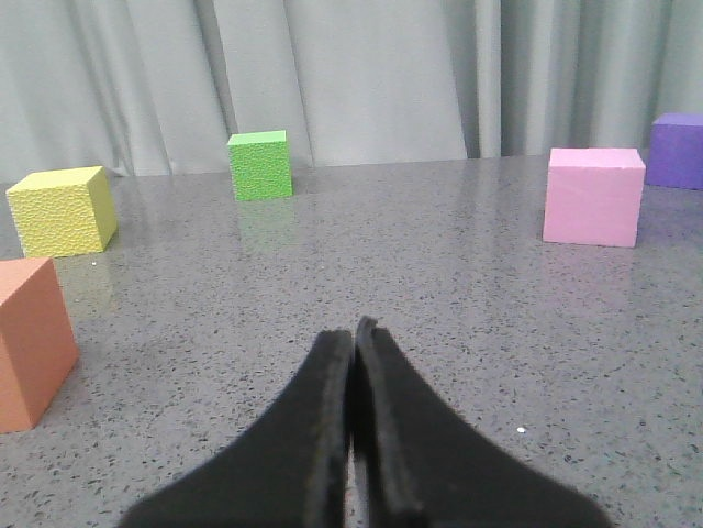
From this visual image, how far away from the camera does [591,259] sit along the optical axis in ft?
1.242

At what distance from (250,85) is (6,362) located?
0.478 metres

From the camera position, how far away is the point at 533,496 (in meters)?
0.060

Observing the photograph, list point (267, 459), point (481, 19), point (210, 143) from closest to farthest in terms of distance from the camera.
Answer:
point (267, 459) < point (481, 19) < point (210, 143)

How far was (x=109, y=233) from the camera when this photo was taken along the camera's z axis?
48.1cm

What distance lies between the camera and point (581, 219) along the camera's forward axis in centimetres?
39.6

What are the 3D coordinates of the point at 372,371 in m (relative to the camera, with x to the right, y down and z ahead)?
(0.004, 0.024, 0.098)

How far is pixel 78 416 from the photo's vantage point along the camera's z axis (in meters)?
0.255

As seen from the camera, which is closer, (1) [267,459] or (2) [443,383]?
(1) [267,459]

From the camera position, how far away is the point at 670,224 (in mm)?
428

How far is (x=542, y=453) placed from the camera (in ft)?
0.702

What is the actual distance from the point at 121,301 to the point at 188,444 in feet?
0.541

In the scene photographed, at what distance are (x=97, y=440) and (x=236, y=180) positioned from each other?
352mm

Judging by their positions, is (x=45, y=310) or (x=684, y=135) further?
(x=684, y=135)

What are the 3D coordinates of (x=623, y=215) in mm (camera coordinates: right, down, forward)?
(192, -17, 385)

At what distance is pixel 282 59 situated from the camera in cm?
64.0

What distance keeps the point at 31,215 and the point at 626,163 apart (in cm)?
45.3

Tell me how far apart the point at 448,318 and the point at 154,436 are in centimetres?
16.7

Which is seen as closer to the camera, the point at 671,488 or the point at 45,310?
the point at 671,488

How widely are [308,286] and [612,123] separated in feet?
1.628

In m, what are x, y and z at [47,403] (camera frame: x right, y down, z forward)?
(-0.148, 0.079, 0.264)

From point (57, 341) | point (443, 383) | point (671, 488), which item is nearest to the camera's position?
point (671, 488)

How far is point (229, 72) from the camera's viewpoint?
0.642 meters
